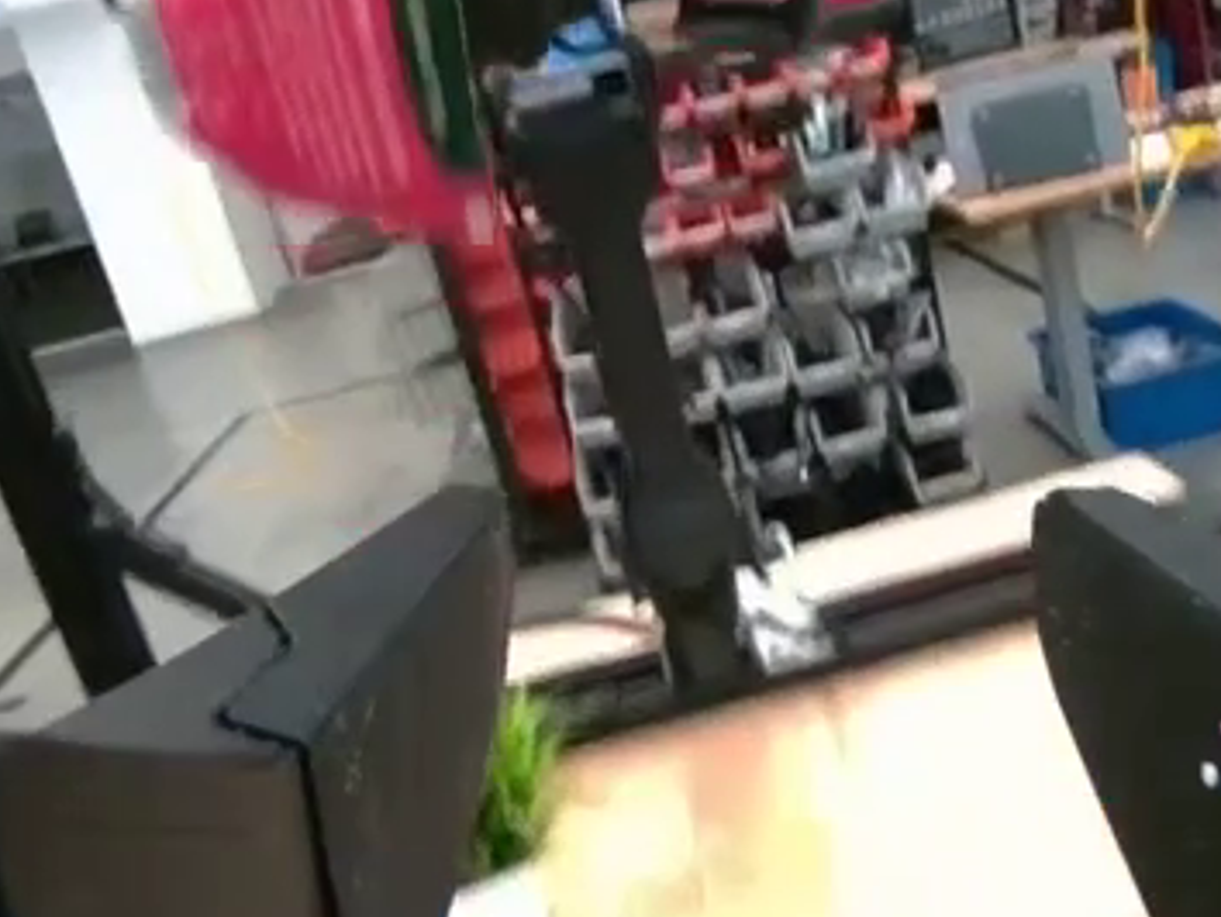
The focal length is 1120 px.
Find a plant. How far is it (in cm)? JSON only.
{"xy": [525, 746], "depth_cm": 55.8}
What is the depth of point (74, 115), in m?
5.01
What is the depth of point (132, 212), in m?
5.12
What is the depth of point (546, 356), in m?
2.87
